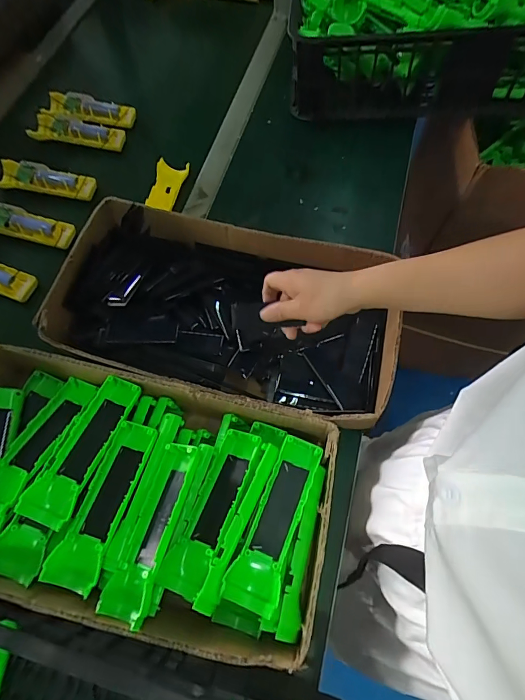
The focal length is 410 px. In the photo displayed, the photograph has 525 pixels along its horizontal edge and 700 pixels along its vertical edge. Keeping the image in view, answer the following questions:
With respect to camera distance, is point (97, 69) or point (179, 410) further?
point (97, 69)

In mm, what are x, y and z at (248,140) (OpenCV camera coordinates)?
(-28, -411, 807)

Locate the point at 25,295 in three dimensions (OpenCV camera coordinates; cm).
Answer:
(-35.5, -8.2, 61.6)

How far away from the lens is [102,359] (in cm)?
48.6

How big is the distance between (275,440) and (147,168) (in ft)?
2.058

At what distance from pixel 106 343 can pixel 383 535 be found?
38.0 centimetres

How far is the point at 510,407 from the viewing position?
24.0cm

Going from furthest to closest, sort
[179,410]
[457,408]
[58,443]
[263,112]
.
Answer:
[263,112] > [179,410] > [58,443] > [457,408]

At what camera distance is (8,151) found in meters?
0.785

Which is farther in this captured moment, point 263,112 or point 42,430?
point 263,112

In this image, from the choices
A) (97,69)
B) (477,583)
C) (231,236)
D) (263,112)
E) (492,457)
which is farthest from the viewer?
(97,69)

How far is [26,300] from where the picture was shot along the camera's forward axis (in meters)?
0.619

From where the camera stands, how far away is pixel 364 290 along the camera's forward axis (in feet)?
1.358

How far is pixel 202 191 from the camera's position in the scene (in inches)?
27.42

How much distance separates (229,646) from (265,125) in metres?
0.810

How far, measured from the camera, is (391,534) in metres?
0.350

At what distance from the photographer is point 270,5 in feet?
3.195

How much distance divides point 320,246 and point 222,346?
0.607ft

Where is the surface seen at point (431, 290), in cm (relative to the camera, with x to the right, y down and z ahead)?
(16.3, -5.7, 39.6)

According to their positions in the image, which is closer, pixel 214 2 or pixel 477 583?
pixel 477 583

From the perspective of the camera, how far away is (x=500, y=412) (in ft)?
0.790

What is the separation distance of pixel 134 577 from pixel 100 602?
0.114ft

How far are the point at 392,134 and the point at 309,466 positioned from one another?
26.24 inches
